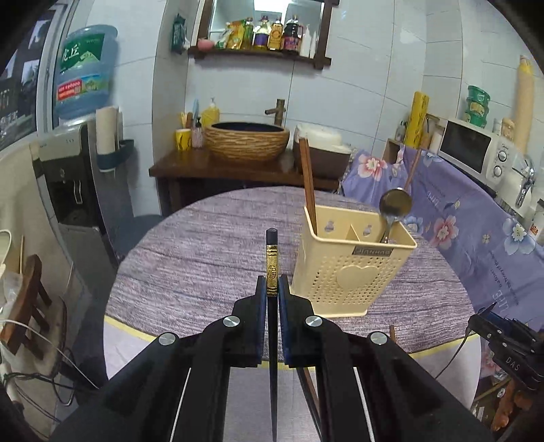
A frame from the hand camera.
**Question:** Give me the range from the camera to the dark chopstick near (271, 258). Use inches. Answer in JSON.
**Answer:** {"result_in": 5.3}

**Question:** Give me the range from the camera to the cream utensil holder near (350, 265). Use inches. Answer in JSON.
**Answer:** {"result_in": 8.9}

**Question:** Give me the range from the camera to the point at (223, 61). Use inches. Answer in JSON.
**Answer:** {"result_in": 33.2}

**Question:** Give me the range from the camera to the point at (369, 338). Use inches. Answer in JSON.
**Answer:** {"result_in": 2.4}

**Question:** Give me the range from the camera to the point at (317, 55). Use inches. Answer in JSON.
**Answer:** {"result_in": 32.1}

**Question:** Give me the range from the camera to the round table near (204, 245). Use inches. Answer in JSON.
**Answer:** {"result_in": 15.6}

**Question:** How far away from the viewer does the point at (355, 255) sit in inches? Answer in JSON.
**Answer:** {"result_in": 8.5}

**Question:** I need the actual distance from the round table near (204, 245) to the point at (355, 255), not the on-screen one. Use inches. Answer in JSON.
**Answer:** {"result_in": 11.3}

